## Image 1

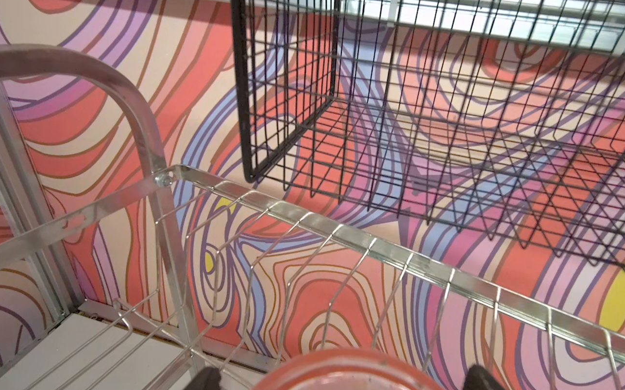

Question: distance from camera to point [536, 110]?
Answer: 10.5 inches

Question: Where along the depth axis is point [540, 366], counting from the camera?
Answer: 14.6 inches

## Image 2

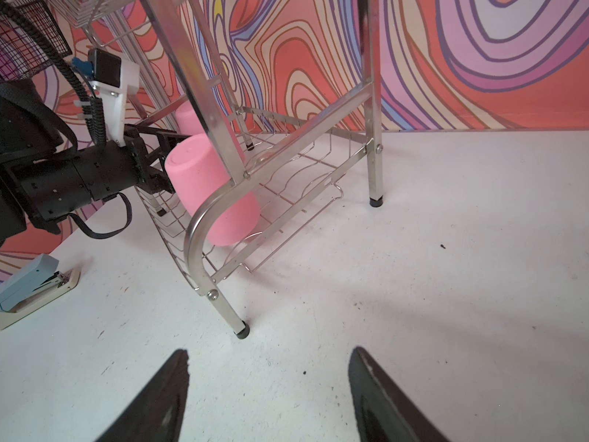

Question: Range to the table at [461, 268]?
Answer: 10.5 inches

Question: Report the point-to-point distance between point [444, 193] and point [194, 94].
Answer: 12.3 inches

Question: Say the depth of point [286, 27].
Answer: 17.4 inches

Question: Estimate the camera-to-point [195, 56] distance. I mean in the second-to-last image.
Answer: 13.5 inches

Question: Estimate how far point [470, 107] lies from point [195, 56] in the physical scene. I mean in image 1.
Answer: 10.8 inches

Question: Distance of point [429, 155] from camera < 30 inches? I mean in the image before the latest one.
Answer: Yes

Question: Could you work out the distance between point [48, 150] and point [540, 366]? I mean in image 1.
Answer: 26.8 inches

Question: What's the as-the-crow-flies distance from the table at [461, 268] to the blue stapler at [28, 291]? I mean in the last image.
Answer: 23.9 inches

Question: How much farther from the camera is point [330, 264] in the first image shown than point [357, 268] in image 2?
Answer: 4.6 inches

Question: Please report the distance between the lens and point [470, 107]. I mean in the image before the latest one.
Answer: 11.2 inches

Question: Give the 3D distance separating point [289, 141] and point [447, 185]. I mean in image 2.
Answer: 9.4 inches

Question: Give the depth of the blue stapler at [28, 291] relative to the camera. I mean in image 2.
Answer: 13.9 inches

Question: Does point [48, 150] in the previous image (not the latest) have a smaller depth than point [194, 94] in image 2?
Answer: No

